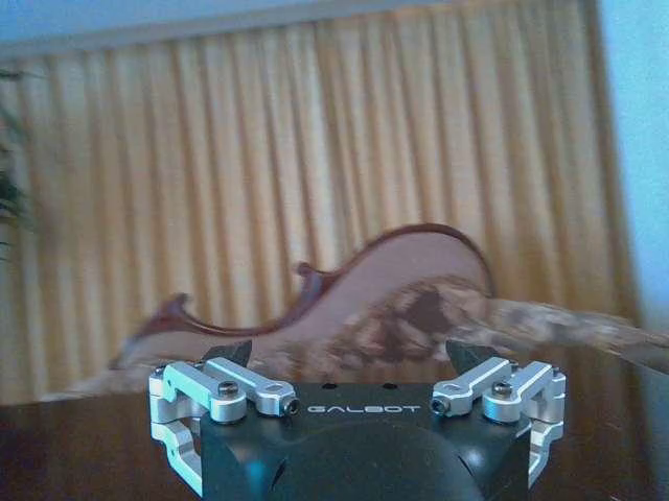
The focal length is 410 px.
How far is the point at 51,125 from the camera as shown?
91.44 inches

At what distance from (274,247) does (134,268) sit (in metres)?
0.807

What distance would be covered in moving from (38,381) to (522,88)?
10.472 feet

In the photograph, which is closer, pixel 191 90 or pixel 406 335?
pixel 406 335

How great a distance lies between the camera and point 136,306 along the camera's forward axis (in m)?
2.307

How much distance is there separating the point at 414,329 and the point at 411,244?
1.376ft

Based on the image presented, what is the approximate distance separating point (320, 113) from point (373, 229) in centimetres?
71.0

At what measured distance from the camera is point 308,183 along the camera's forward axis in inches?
89.06

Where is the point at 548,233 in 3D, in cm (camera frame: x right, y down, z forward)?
(118.8, -11.2, 221.8)

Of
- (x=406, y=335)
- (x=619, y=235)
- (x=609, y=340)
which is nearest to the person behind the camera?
(x=609, y=340)

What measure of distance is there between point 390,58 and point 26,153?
2147 mm

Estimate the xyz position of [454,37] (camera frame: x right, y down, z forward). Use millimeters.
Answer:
(703, -1232, 2302)

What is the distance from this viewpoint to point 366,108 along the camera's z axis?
7.583 feet

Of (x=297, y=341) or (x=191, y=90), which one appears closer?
(x=297, y=341)

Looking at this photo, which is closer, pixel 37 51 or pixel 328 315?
pixel 328 315

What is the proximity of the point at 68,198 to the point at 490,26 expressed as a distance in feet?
8.512

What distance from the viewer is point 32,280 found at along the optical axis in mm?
2308

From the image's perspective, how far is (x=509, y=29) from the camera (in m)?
2.294

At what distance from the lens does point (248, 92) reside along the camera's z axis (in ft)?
7.563

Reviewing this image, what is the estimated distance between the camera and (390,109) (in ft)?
7.573

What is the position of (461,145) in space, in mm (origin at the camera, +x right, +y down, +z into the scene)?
(737, -609, 2290)

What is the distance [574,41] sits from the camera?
227.9cm

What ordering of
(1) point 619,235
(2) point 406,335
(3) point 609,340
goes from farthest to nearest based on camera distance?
(1) point 619,235 > (2) point 406,335 > (3) point 609,340
